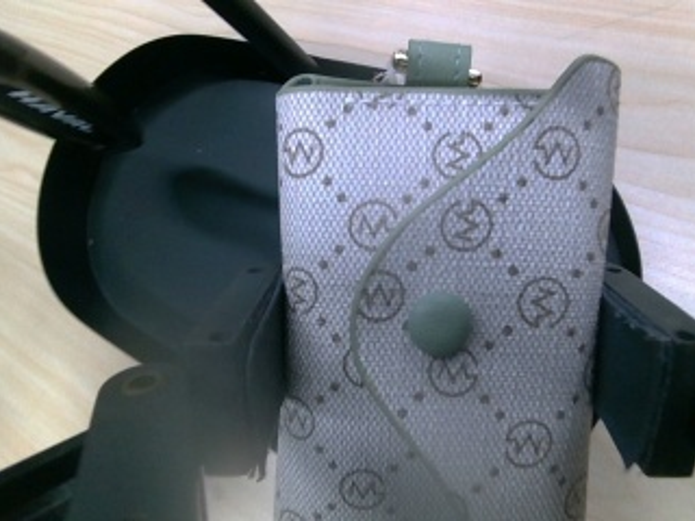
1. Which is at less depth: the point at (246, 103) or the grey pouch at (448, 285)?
That's the grey pouch at (448, 285).
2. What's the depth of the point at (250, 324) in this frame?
2.9 in or so.
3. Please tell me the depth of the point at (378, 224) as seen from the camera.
The point at (378, 224) sits about 2.9 in away.
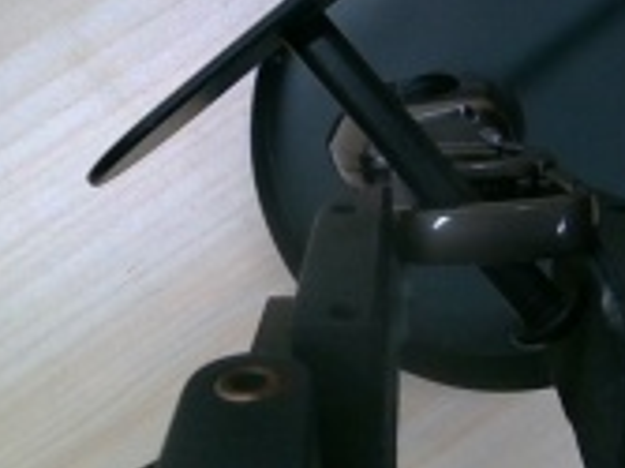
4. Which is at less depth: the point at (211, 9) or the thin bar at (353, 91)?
That's the thin bar at (353, 91).
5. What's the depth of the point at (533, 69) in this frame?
9.9 in or so.
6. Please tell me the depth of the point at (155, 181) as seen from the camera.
The point at (155, 181) sits about 10.5 in away.
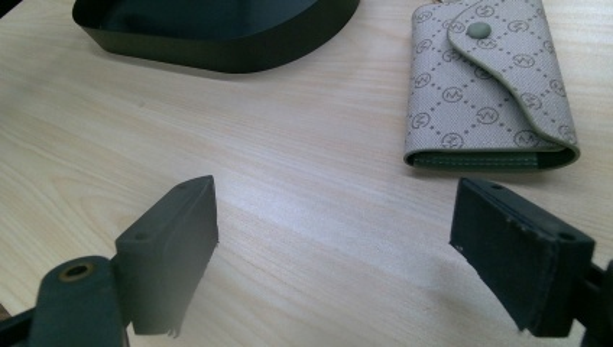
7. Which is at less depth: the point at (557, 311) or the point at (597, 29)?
That's the point at (557, 311).
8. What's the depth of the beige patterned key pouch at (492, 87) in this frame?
5.5 in or so.
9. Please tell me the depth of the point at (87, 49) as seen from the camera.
The point at (87, 49) sits about 12.4 in away.
